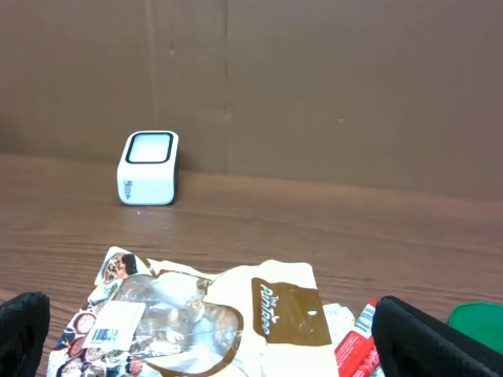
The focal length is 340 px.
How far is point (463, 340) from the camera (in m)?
0.066
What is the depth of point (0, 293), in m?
0.368
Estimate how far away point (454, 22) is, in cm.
46.2
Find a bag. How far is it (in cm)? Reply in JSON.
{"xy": [195, 318], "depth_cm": 30.2}
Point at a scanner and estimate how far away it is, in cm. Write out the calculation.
Position in the image: (149, 169)
Opposite edges: (117, 168), (177, 168)
Apparent size = 177 - 117 = 60 px
Physical size ~ 9.4 cm
Depth = focal length * physical size / apparent size = 340 * 9.4 / 60 = 53.3 cm
